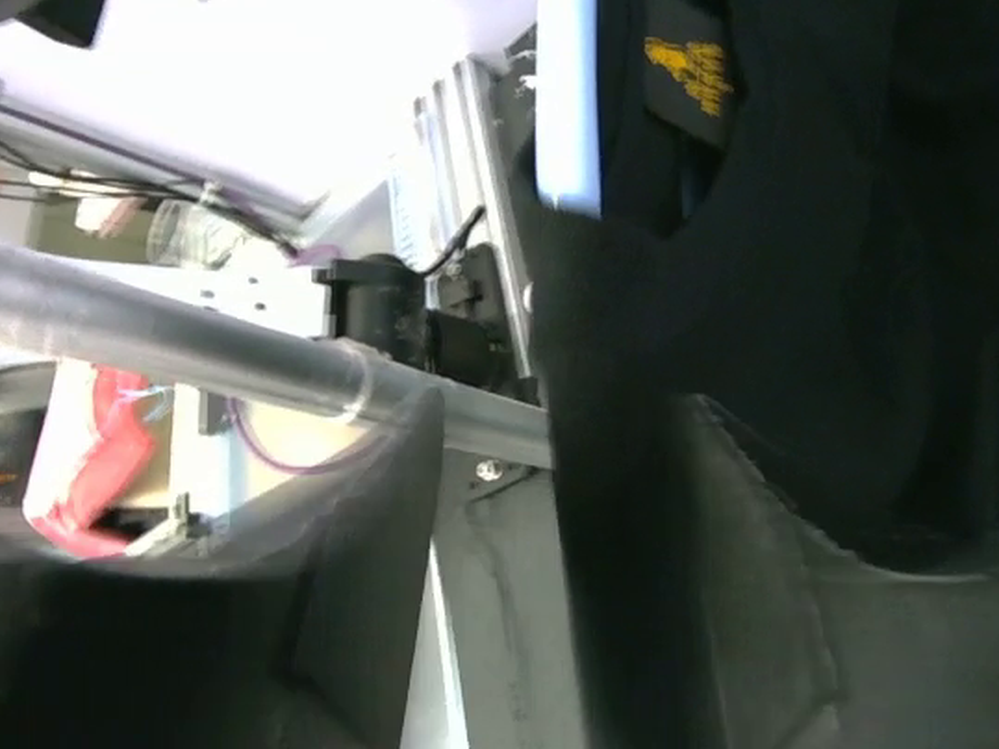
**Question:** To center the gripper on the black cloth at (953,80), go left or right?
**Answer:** Right.

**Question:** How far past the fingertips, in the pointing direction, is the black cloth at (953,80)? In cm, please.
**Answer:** 26.0 cm.

